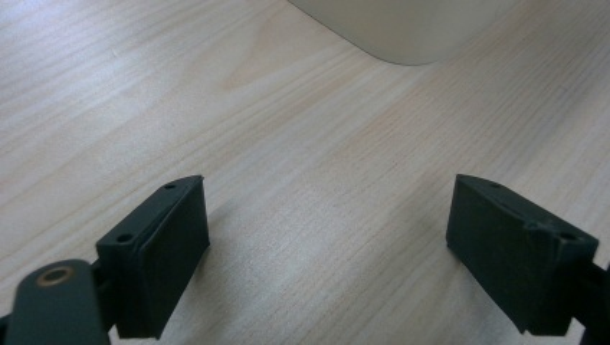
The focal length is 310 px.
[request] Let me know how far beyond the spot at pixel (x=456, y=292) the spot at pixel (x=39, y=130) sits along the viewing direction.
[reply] 1.1 inches.
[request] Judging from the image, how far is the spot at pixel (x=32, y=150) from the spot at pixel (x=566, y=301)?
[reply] 6.7 inches.
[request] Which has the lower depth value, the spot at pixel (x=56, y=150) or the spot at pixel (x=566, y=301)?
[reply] The spot at pixel (x=566, y=301).
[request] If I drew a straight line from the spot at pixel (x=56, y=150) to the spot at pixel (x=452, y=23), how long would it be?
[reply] 6.5 inches.
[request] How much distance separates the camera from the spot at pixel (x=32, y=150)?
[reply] 4.7 inches.
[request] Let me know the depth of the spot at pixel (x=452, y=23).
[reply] 5.0 inches.
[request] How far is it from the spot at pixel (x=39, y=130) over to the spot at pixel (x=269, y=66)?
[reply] 3.8 inches.
